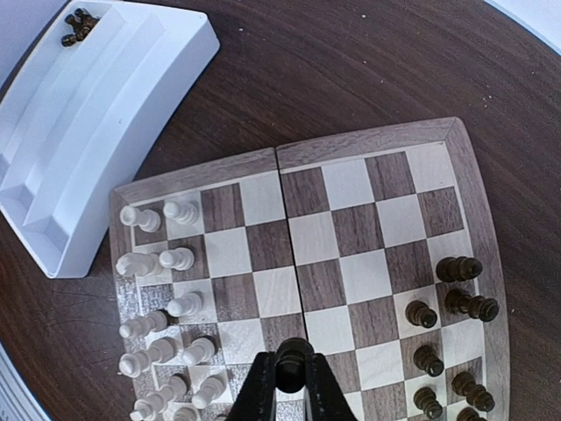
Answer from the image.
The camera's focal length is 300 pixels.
Q1. Could you estimate how far the surface at (x=183, y=256) is from the camera?
A1. Around 18.7 cm

Q2. Need depth of the surface at (x=348, y=192) from the camera.
A2. Around 19.1 cm

Q3. From where this photo was taken, how far away is the surface at (x=394, y=65)?
A3. Around 23.1 cm

Q4. Tell me the distance between the camera and the surface at (x=378, y=229).
A4. Around 18.4 cm

